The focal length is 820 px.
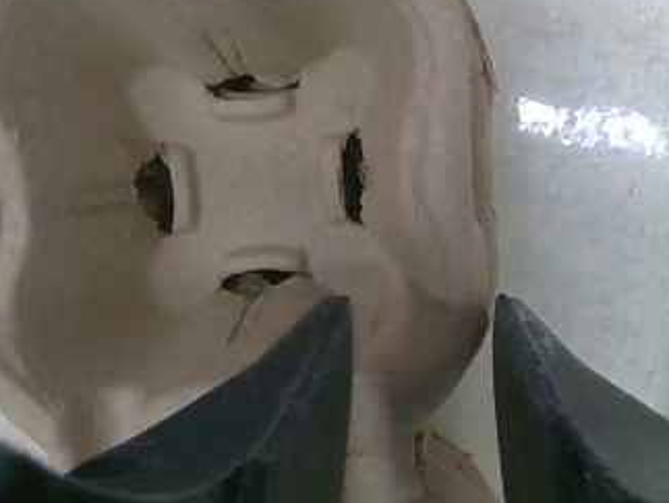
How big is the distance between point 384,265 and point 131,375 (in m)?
0.058

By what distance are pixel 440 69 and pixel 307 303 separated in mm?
67

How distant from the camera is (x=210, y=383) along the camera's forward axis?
0.570 feet

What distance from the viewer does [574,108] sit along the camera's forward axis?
21.5 centimetres

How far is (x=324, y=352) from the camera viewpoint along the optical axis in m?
0.113

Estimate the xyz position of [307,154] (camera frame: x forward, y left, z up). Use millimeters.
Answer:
(197, 6, 23)

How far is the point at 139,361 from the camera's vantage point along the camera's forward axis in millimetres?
181

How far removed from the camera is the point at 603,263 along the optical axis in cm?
22.2

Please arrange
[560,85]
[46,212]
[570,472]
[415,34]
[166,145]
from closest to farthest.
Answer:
[570,472] < [415,34] < [46,212] < [166,145] < [560,85]

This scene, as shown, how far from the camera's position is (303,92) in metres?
0.192

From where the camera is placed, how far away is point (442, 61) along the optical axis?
0.147m

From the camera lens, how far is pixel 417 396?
0.159m

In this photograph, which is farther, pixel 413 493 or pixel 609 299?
pixel 609 299

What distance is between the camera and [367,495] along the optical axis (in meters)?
0.158

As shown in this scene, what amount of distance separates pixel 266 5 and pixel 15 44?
0.156 ft

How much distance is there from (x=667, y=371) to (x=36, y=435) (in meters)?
0.163

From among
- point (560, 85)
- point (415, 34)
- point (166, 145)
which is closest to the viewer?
point (415, 34)

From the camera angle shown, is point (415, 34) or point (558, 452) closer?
point (558, 452)

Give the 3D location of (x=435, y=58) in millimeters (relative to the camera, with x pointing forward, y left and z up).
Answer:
(147, -19, 35)

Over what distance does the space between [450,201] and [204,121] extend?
7.1cm

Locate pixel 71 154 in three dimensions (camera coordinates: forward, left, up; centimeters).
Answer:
(17.3, 5.3, 2.0)

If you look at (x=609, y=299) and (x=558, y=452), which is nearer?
(x=558, y=452)

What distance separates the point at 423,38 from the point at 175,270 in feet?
0.277
